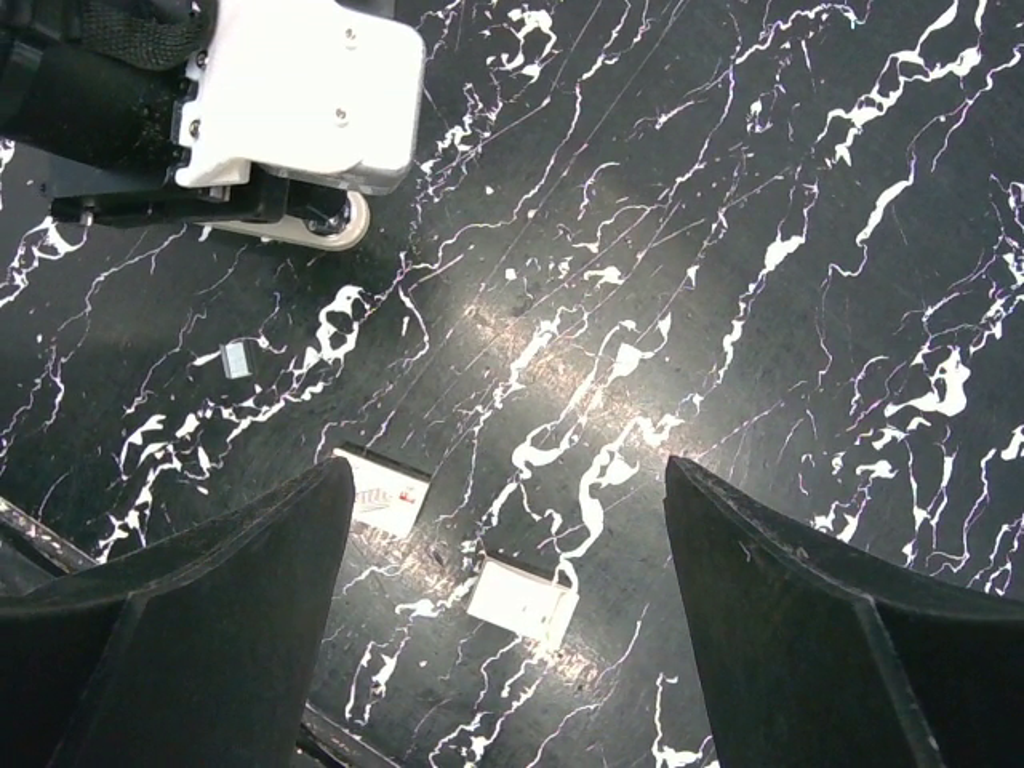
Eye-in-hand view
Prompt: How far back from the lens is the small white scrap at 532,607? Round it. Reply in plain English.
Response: It's about 33 cm away.

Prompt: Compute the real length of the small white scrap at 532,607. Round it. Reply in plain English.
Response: Approximately 5 cm.

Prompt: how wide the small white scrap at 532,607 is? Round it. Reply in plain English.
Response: Just about 3 cm.

